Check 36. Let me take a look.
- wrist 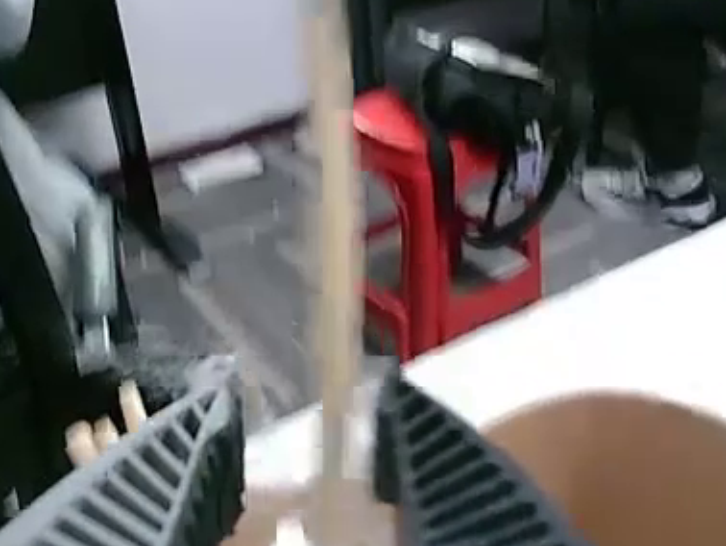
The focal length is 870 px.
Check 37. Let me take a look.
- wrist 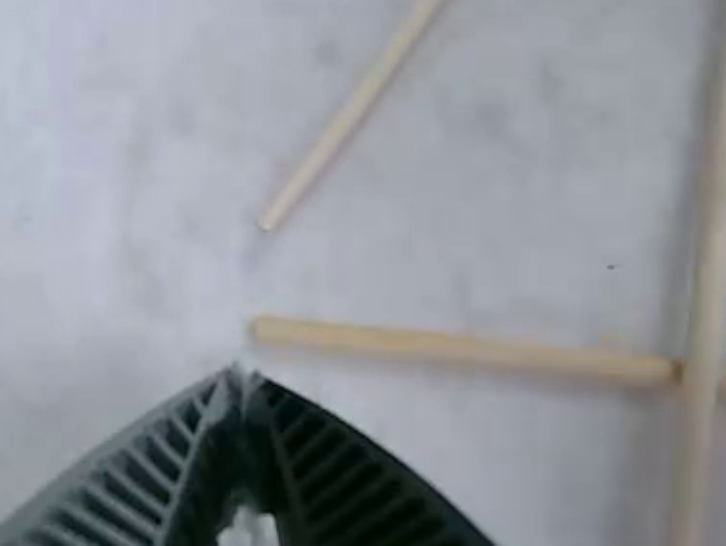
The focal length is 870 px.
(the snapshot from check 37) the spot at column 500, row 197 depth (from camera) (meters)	0.15
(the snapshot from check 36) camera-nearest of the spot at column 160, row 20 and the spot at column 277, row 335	spot at column 277, row 335
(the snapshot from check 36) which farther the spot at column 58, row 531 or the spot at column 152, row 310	spot at column 152, row 310
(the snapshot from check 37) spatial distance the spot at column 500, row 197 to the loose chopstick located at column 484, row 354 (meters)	0.03
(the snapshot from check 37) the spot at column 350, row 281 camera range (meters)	0.15
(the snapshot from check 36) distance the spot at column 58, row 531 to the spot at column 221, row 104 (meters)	2.11
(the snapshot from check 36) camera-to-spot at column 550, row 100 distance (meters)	1.11
